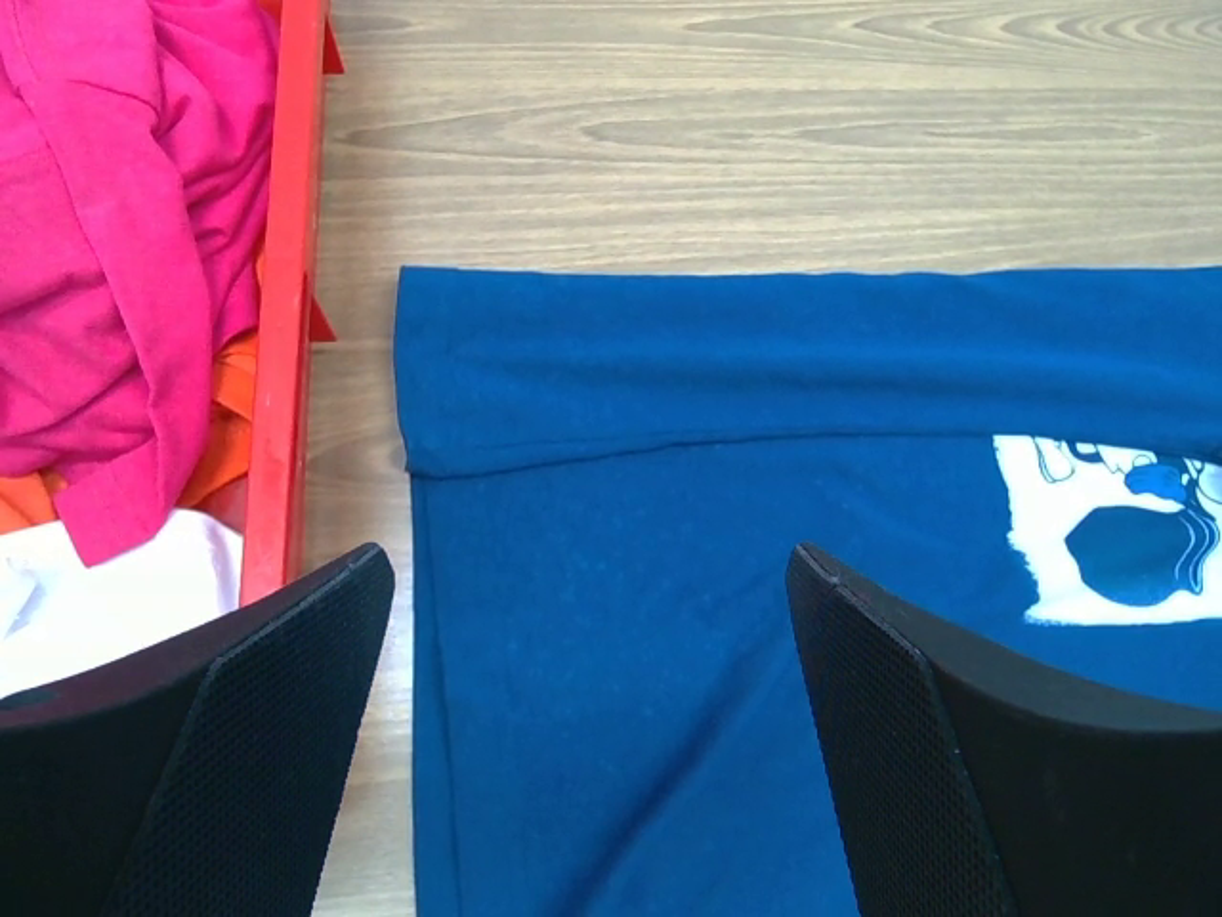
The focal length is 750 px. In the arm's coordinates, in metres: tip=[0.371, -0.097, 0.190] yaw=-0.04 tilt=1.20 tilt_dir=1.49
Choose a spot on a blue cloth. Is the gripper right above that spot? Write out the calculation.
Blue cloth: pixel (631, 444)
Going straight down, the gripper lands at: (557, 641)
Offset right in the picture ≈ 0.031 m
Offset up in the picture ≈ 0.085 m
Picture right, in the arm's axes = (cos(yaw), sin(yaw)) = (cos(-0.04), sin(-0.04)) = (0.999, -0.040)
Picture up, in the arm's axes = (-sin(yaw), cos(yaw)) = (0.040, 0.999)
Move = offset right · picture right + offset up · picture up = 0.031 · (0.999, -0.040) + 0.085 · (0.040, 0.999) = (0.034, 0.084) m
New position = tip + move = (0.371, -0.097) + (0.034, 0.084) = (0.405, -0.013) m
Length of the move = √(0.034² + 0.084²) = 0.091 m
Lined up (within 0.02 m)? 0.091 ≥ 0.02, so no
